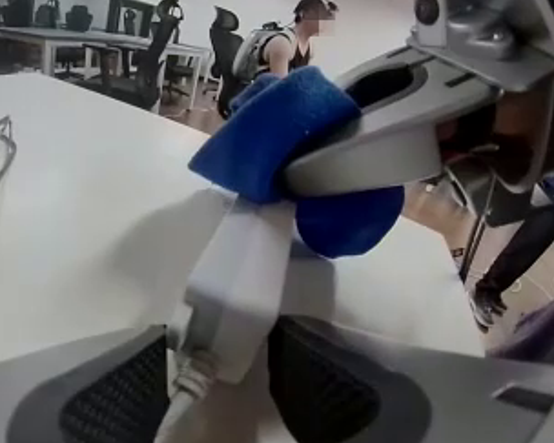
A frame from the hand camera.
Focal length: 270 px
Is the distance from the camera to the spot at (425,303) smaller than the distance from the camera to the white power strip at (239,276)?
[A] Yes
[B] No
B
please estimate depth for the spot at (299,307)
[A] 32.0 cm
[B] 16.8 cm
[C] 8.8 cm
B
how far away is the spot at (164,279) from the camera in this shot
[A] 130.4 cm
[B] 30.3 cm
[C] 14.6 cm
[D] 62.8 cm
C
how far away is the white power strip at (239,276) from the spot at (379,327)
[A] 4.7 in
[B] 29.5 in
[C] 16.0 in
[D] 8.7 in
A
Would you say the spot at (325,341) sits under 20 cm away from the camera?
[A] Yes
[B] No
A
